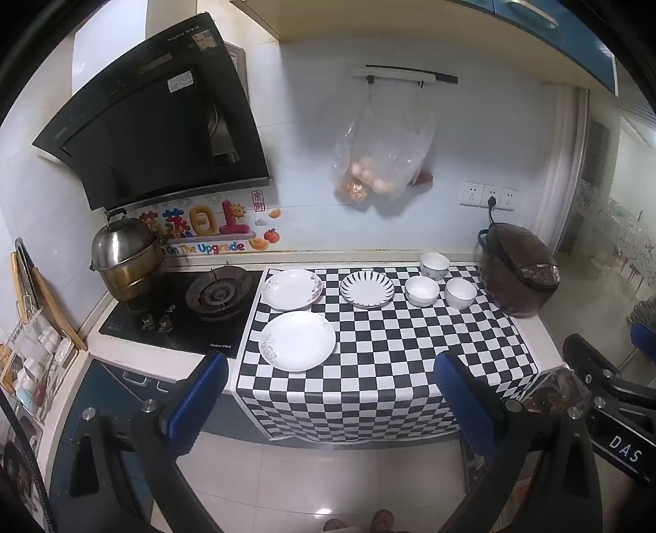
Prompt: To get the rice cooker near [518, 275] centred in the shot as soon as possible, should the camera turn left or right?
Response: Right

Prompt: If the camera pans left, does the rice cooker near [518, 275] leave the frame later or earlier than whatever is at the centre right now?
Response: Earlier

